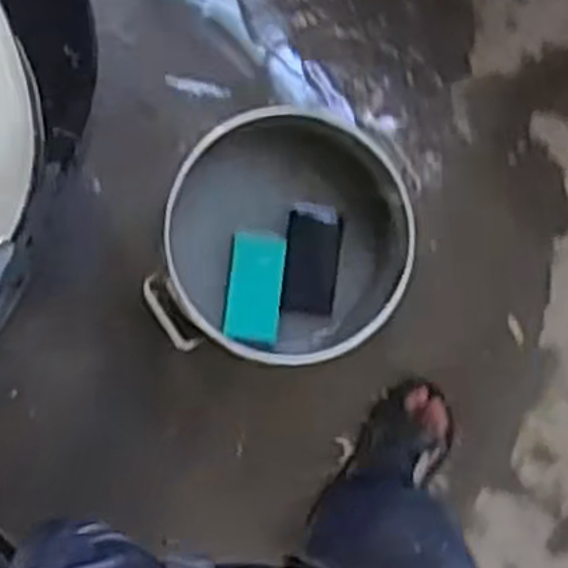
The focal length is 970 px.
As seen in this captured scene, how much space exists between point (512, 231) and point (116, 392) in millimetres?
660

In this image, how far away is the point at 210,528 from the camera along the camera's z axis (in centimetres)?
147.8

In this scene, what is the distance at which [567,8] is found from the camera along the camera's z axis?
1.593 m

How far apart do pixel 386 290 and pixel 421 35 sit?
0.553m

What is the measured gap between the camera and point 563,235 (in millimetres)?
1548

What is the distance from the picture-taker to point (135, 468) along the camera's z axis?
1460mm

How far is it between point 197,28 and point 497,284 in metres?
0.613

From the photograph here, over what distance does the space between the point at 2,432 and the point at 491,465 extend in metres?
0.743

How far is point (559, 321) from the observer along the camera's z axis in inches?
61.54

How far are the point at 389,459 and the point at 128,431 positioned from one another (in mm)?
387

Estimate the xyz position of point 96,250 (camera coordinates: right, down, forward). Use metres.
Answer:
(-0.274, -0.049, 1.408)

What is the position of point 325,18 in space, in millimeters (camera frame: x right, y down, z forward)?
(67, -437, 1584)

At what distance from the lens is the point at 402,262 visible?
1.211 metres

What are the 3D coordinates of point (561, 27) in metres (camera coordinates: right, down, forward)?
(0.452, -0.419, 1.596)

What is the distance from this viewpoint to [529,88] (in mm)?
1584

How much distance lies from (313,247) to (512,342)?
1.407 feet

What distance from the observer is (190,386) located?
4.810 feet

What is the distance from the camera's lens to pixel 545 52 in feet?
5.231
